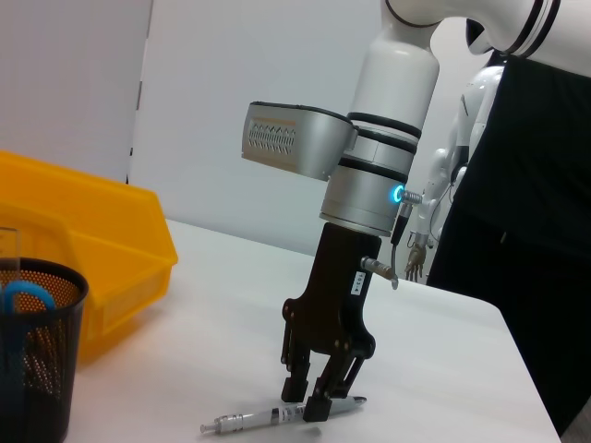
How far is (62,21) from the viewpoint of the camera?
2.112 ft

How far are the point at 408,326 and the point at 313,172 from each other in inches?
14.47

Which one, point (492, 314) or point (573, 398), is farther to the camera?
point (573, 398)

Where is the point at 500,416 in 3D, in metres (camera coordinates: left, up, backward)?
(-0.190, -0.173, -0.509)

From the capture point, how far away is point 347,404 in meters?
0.460

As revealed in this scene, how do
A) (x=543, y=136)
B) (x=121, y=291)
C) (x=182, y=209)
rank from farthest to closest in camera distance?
1. (x=543, y=136)
2. (x=182, y=209)
3. (x=121, y=291)

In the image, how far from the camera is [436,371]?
56.6 centimetres

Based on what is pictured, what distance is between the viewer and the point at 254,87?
2.705 feet

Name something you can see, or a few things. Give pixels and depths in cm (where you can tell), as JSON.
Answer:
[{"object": "black mesh pen holder", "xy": [36, 368]}, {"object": "clear pen", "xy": [240, 424]}, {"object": "yellow trash can", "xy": [91, 230], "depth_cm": 55.1}]

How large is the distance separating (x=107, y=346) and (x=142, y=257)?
94 millimetres

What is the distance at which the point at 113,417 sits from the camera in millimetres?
396

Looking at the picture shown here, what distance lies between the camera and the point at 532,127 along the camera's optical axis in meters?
1.018

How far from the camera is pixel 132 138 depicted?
86.4 centimetres

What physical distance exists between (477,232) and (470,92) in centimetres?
101.1

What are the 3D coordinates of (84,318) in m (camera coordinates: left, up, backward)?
(0.154, -0.072, -0.426)

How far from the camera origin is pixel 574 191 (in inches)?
40.00

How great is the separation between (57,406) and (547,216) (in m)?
0.933
